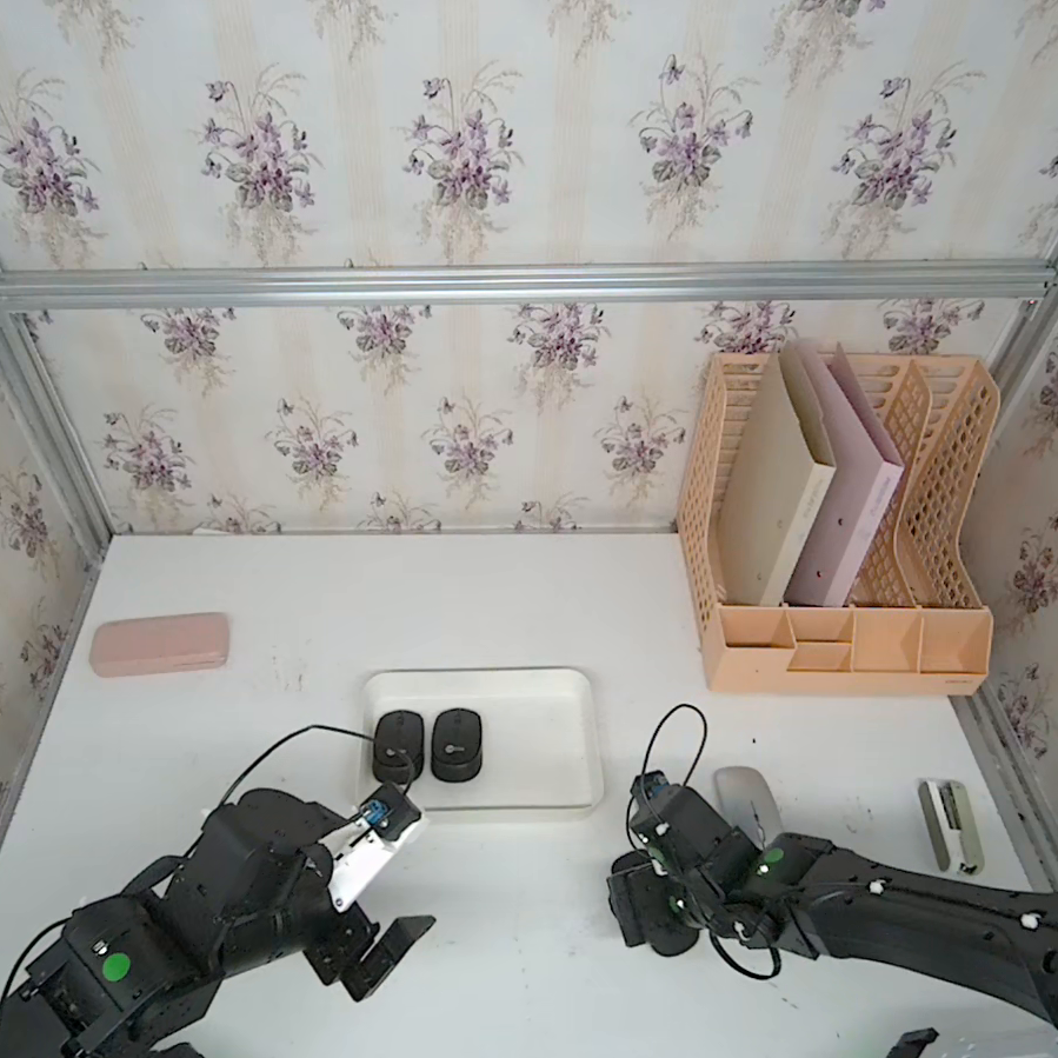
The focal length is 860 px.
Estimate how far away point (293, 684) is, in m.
1.06
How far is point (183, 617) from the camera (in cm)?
112.9
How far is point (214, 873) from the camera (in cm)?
51.5
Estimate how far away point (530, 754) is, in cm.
99.7
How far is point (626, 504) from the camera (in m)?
1.24
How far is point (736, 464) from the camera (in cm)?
116.5
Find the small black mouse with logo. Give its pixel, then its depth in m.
(400, 744), 0.979 m
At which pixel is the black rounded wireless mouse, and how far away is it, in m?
(456, 743), 0.970 m
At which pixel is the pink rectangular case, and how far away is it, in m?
(201, 641), 1.090 m
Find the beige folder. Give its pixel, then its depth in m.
(777, 461), 1.025 m
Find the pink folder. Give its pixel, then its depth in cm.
(869, 467), 89.4 cm
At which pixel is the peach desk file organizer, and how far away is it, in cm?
(916, 619), 102.4 cm
